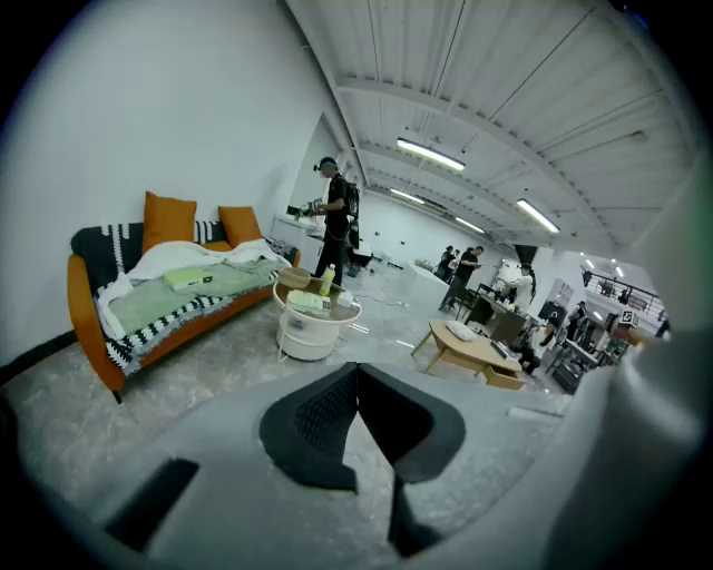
The book seen at (303,300) appears at a camera distance of 0.9 meters.
The camera is separated from pixel (383,214) by 5.2 meters.
Pixel (443,213) lies at roughly 4.8 meters from the camera.
The z-distance from the camera to pixel (261,216) is 1.8 meters.
The straight-line distance between the book seen at (303,300) and pixel (443,213) is 5.5 meters.
